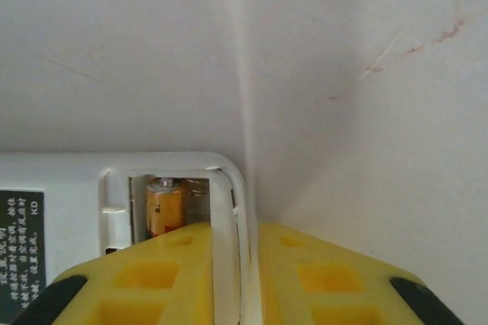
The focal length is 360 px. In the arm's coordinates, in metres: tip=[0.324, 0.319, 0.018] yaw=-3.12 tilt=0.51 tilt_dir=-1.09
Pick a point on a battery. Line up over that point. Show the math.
Battery: at (165, 192)
Going straight down, the gripper lands at: (236, 238)
Offset right in the image ≈ -0.016 m
Offset up in the image ≈ 0.013 m
Image right, in the arm's axes = (cos(yaw), sin(yaw)) = (cos(-3.12), sin(-3.12)) = (-1.000, -0.022)
Image up, in the arm's axes = (-sin(yaw), cos(yaw)) = (0.022, -1.000)
Move = offset right · image right + offset up · image up = -0.016 · (-1.000, -0.022) + 0.013 · (0.022, -1.000) = (0.016, -0.013) m
Goal = tip + move = (0.324, 0.319) + (0.016, -0.013) = (0.340, 0.306) m
Distance to move = √(0.016² + (-0.013)²) = 0.021 m
Lined up before moving (within 0.02 m)? 0.021 ≥ 0.02, so no
